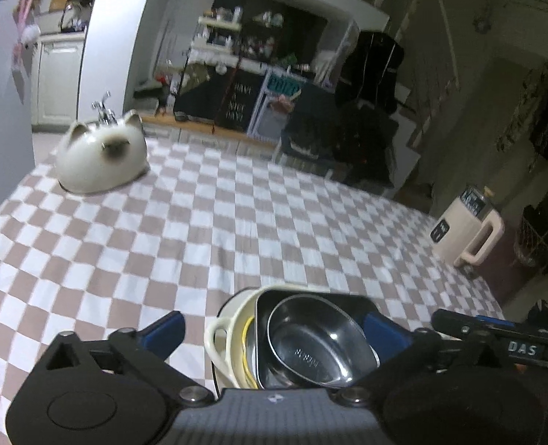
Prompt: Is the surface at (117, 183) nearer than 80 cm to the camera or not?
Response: yep

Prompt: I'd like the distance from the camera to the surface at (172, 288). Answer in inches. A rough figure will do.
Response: 13 in

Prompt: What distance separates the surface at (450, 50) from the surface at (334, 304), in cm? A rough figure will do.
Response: 261 cm

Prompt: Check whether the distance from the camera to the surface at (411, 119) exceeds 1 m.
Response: yep

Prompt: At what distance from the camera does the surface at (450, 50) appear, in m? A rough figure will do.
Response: 1.67 m

